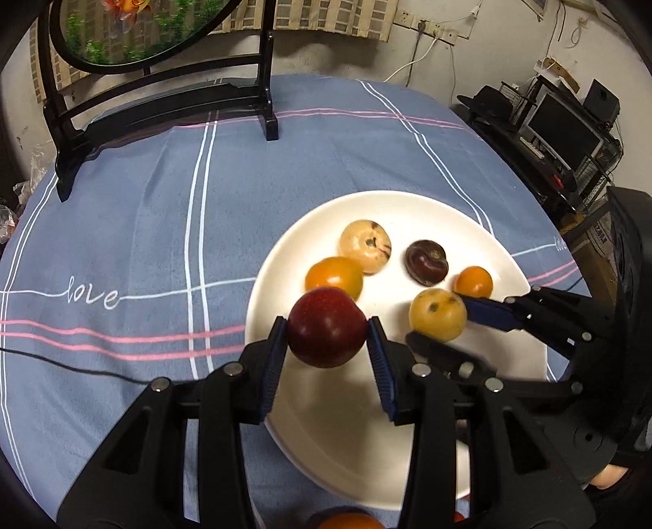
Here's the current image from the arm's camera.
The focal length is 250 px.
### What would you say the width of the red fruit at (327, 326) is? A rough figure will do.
4 cm.

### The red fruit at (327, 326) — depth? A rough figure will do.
10 cm.

